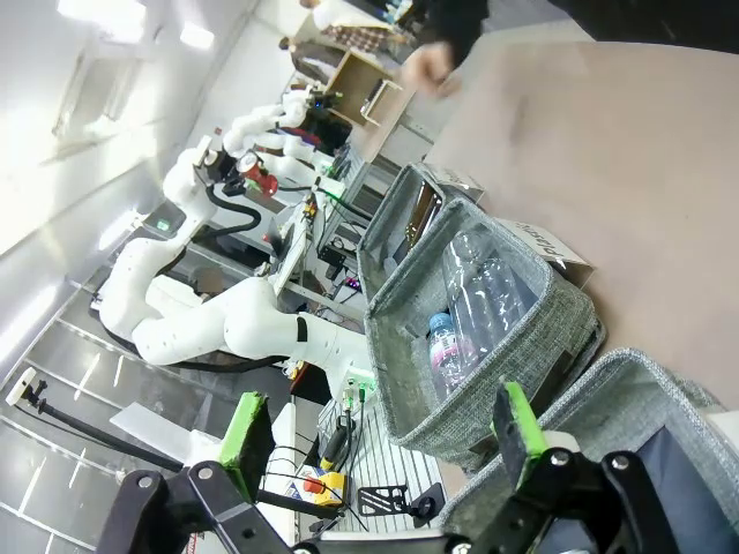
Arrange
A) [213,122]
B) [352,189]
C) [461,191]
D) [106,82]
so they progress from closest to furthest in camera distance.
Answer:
1. [461,191]
2. [352,189]
3. [106,82]
4. [213,122]

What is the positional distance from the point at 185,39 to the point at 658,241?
14.436ft

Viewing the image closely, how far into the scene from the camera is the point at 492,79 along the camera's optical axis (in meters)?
0.813

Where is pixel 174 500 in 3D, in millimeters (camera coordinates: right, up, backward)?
(-56, -61, -100)

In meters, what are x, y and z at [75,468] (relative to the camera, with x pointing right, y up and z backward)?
(-2.396, -1.485, -2.573)

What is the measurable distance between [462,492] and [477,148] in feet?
2.063

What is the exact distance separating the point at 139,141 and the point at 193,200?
3.337 meters

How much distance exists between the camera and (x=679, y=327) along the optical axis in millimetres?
277

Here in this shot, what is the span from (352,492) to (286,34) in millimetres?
5298

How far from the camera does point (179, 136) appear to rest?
4328mm

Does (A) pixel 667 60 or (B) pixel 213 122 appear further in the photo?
(B) pixel 213 122

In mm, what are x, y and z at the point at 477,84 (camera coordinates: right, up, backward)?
(246, 463, -879)

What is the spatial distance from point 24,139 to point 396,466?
3026 mm

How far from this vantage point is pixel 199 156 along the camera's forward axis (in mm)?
992

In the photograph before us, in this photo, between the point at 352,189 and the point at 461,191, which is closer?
the point at 461,191

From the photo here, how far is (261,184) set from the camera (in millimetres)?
1001

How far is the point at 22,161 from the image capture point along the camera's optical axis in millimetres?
2098

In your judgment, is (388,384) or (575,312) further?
(388,384)

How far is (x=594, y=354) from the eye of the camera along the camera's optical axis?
343 mm

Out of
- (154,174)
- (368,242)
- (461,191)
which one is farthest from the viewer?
(154,174)

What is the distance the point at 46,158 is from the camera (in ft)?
7.741

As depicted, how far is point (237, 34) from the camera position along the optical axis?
4.289 meters

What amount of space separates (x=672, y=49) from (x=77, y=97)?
344.7 cm
